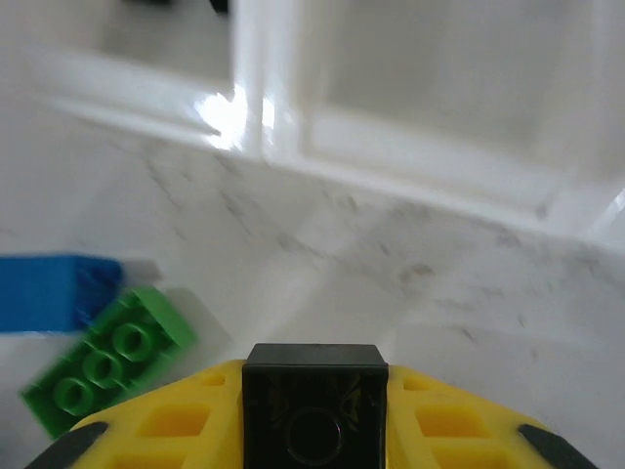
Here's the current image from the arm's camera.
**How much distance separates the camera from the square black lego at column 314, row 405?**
8.2 centimeters

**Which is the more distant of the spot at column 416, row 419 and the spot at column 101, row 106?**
the spot at column 101, row 106

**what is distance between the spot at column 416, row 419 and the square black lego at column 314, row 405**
2.4 centimeters

